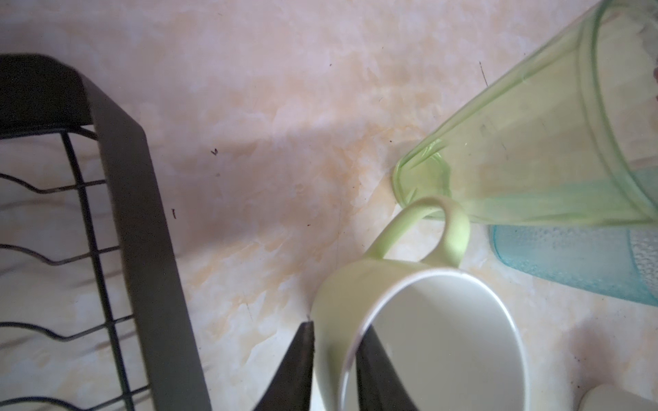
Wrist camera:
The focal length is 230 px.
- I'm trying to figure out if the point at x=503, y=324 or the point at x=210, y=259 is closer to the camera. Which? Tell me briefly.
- The point at x=503, y=324, by the look of it.
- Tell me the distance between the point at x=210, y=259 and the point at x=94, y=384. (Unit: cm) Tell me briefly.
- 8 cm
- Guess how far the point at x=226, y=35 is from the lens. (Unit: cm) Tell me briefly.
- Roughly 18 cm from the viewpoint.
